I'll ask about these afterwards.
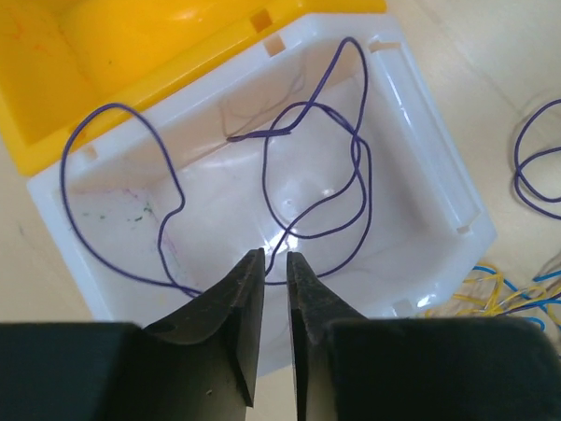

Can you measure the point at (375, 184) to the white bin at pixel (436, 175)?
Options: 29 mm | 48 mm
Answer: 48 mm
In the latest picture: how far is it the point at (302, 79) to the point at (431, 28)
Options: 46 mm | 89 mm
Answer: 89 mm
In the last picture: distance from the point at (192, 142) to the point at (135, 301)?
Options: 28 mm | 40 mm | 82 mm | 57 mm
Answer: 82 mm
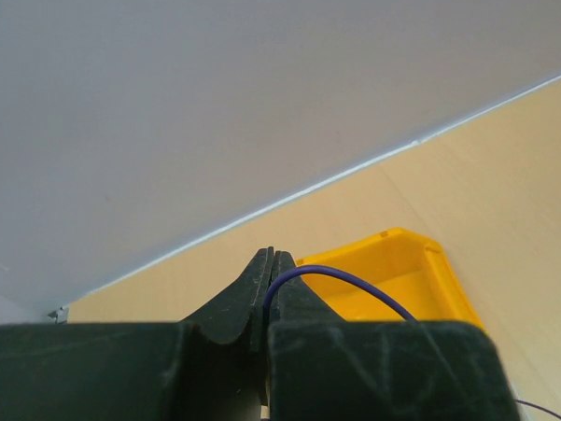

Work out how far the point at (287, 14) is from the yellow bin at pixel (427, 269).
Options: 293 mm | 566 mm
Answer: 293 mm
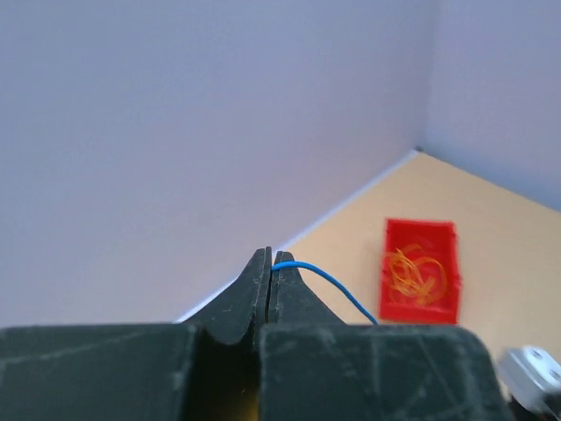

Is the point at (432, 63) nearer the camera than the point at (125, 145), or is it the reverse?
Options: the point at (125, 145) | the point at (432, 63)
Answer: the point at (125, 145)
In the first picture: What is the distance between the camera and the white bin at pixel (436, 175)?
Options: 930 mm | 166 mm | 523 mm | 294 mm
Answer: 166 mm
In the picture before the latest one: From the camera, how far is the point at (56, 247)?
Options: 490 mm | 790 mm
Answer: 490 mm
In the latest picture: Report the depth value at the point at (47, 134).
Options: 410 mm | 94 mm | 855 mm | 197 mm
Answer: 410 mm
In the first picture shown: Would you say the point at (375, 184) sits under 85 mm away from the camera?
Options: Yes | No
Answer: No
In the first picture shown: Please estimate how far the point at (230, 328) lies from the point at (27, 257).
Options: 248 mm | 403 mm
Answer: 248 mm
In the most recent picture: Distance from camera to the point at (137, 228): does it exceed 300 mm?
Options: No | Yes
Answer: Yes
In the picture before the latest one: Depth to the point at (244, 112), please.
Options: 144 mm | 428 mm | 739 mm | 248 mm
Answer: 428 mm
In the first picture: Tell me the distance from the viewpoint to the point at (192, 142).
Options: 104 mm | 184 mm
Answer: 184 mm
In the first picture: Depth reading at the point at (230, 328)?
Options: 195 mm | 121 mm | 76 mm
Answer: 76 mm
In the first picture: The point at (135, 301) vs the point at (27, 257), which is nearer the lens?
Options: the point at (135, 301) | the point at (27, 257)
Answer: the point at (135, 301)
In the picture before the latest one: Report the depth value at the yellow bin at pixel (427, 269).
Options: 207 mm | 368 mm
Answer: 368 mm
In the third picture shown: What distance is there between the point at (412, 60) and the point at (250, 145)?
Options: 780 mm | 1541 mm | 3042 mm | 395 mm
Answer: 395 mm
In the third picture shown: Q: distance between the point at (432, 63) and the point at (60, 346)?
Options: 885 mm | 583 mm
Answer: 885 mm
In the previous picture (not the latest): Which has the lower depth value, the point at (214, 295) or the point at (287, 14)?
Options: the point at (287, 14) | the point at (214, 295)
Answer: the point at (287, 14)
